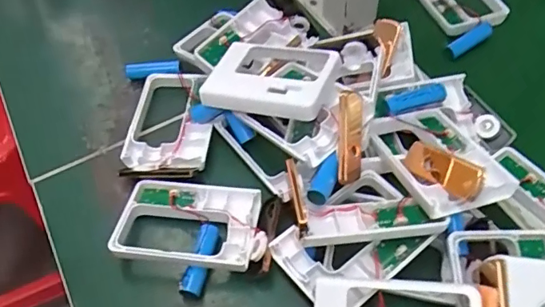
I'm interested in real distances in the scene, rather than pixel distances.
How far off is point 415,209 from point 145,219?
195mm

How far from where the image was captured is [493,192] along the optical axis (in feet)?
1.058

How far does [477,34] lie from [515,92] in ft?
1.255

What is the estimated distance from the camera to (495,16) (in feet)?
1.578

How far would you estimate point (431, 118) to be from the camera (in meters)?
0.385

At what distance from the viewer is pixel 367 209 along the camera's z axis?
328 millimetres

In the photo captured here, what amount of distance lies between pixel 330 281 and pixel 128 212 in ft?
0.501

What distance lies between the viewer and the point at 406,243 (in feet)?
1.067

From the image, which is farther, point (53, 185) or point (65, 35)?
point (65, 35)

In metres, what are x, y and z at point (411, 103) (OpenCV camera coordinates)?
(0.106, -0.038, 0.380)

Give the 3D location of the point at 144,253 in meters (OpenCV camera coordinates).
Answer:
(-0.085, 0.066, 0.332)

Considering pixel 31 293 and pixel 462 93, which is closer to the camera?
pixel 462 93

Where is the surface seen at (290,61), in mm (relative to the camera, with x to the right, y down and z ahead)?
(15, -75, 408)

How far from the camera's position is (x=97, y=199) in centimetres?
38.6

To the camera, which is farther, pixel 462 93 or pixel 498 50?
pixel 498 50

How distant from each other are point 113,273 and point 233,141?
0.133 metres

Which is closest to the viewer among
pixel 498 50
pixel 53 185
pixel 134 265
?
pixel 134 265

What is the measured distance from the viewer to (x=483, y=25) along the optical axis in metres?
0.471

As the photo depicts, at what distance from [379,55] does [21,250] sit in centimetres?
115.6

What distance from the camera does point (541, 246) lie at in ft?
1.038

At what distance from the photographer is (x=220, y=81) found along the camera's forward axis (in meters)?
0.388

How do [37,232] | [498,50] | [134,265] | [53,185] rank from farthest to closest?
[37,232]
[498,50]
[53,185]
[134,265]

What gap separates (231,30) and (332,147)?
0.499 ft
